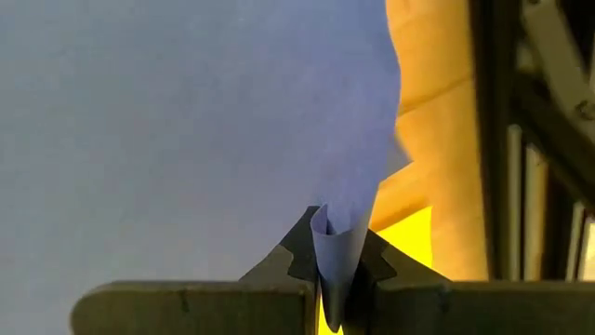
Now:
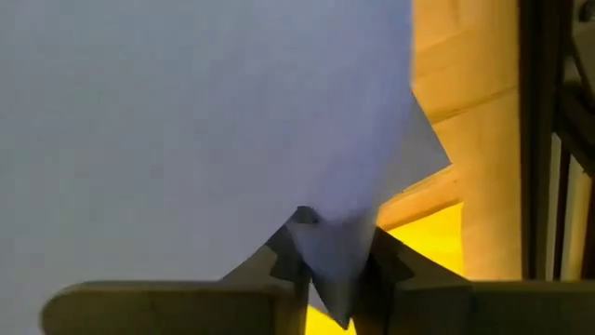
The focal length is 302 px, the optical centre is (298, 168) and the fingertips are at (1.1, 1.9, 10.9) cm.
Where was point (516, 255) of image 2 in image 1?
[482, 255]
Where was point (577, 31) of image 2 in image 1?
[527, 12]
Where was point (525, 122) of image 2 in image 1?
[481, 115]
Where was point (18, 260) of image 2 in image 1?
out of view
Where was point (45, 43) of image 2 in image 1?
out of view
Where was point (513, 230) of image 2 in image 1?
[478, 229]
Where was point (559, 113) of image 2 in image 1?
[515, 105]
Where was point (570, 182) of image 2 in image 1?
[527, 178]
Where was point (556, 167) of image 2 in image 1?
[514, 161]
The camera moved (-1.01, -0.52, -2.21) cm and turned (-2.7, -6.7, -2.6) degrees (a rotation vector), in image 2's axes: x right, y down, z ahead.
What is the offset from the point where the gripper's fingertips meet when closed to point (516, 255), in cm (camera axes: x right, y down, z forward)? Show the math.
Same point in image 1: (482, 255)
Lens distortion: small, but the parallax is too slight for a reliable depth
Estimated depth ≈ 23.8 cm
Right of the camera ≈ 17.4 cm
Down from the camera ≈ 6.9 cm
Offset = (right, down, depth) − fingertips = (17.4, 6.9, 23.8) − (1.1, 1.9, 10.9) = (16.3, 5.0, 12.9) cm
Between the fingers? no
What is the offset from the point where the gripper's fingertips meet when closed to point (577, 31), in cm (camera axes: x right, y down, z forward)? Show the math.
Same point in image 1: (527, 12)
Lens distortion: small
Without the rotation = (527, 12) rotated by (2.7, 6.7, 2.6) degrees = (605, -12)
Parallax in y = -12 − 31 = -43 px
Pixels from centre = -12 − 168 = -180 px
Depth = (focal length × move down − pixels from centre × move ahead) ÷ parallax = (302 × (-0.52) − (-180) × (-2.21)) ÷ (-43) = (-157.04 − 397.8) ÷ (-43) = -554.84 ÷ (-43) = 12.9 cm
Right of the camera ≈ 12.1 cm
Down from the camera ≈ -5.9 cm
Offset = (right, down, depth) − fingertips = (12.1, -5.9, 12.9) − (1.1, 1.9, 10.9) = (11.0, -7.8, 2.0) cm
Between the fingers? no
